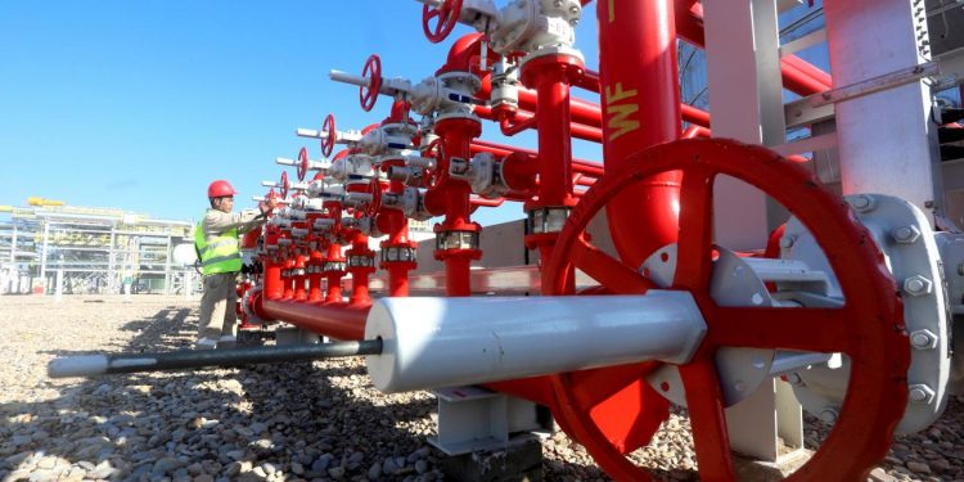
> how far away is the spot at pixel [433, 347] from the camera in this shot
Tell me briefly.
Roughly 141 centimetres from the viewpoint.
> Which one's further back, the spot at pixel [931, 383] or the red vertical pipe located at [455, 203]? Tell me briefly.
Farther: the red vertical pipe located at [455, 203]
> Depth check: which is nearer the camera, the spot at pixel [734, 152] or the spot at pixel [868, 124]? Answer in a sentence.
The spot at pixel [734, 152] is the nearer one.
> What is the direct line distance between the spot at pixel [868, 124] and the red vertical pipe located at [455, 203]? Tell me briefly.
Somewhere around 192 centimetres.
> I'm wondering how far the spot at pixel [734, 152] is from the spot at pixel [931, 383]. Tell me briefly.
About 80 centimetres apart.
